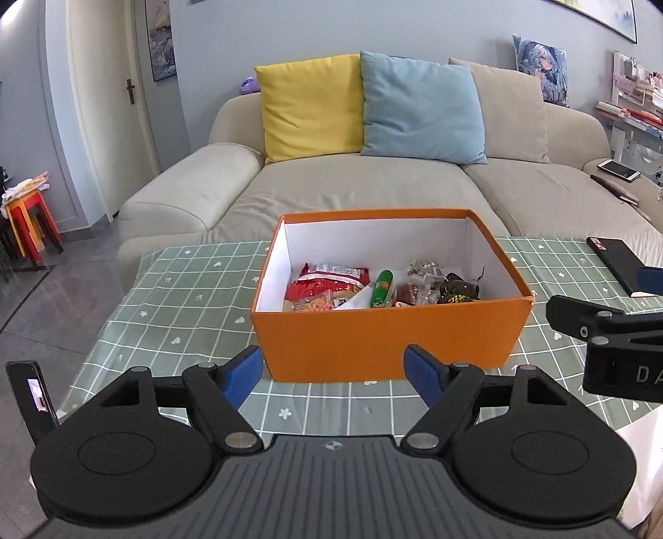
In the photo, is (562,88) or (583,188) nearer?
(583,188)

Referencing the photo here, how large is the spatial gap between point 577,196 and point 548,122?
549 millimetres

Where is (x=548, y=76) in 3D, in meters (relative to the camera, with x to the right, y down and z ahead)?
(1.019, -0.950, 0.961)

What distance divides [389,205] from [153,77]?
261.1 centimetres

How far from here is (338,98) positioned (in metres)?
0.983

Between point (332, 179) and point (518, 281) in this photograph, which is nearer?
point (518, 281)

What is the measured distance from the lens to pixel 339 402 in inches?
13.00

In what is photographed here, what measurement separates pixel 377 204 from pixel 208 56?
1.214m

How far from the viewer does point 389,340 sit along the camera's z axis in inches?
11.89

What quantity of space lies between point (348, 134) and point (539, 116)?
811 mm

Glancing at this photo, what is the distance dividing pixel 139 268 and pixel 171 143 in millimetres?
2296

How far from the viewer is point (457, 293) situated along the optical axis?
1.270 feet

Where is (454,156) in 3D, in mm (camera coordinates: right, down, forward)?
(413, -410, 940)

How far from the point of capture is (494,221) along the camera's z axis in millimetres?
670

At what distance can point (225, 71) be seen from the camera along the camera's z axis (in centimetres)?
118.0

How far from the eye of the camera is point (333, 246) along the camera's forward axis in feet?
1.591

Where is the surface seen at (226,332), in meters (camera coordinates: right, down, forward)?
(-0.155, 0.079, 0.428)

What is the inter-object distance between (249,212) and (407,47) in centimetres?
108.2

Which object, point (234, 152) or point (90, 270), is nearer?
point (234, 152)

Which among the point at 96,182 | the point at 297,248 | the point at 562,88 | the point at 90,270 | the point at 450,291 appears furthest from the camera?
the point at 96,182

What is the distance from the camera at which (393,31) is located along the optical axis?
1042 mm

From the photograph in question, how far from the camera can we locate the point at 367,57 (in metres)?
0.905

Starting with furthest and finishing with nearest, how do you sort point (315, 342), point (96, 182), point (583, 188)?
point (96, 182)
point (583, 188)
point (315, 342)
